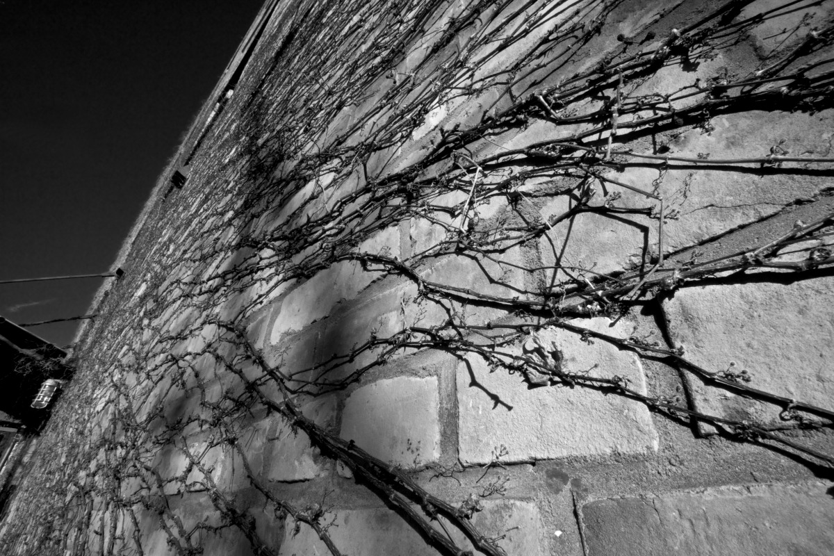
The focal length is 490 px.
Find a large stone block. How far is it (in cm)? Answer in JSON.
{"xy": [554, 406], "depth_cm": 51.9}
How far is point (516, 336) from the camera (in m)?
0.585
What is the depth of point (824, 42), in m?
0.464
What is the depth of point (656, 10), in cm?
59.8
